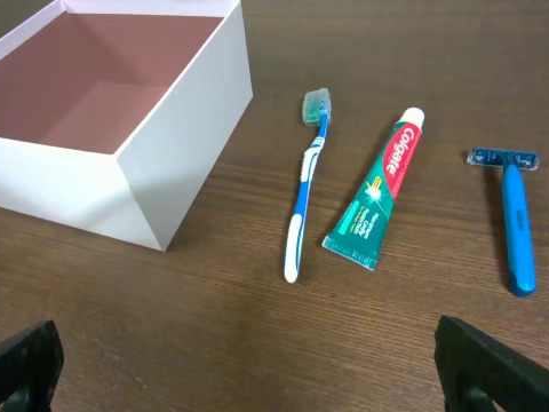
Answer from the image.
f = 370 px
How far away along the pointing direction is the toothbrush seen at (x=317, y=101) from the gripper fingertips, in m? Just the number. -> 0.264
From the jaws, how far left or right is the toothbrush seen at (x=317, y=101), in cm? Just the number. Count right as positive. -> +6.7
